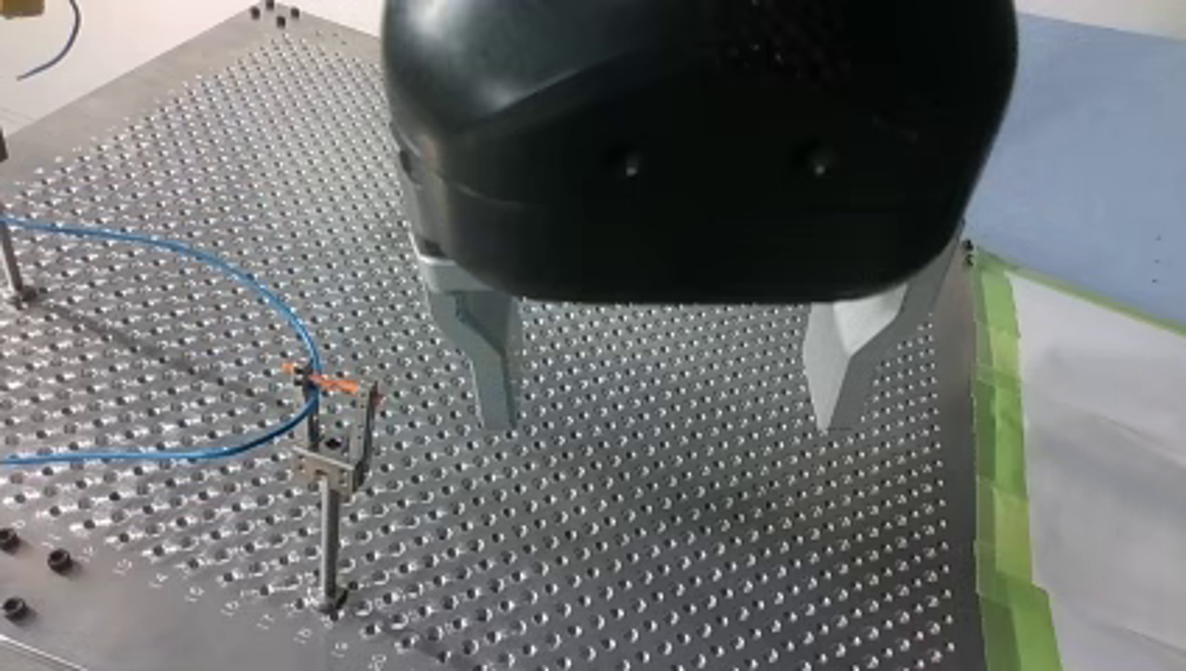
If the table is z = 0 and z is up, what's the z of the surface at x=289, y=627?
It's 0 millimeters up.
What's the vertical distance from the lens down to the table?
The camera is at 424 millimeters.
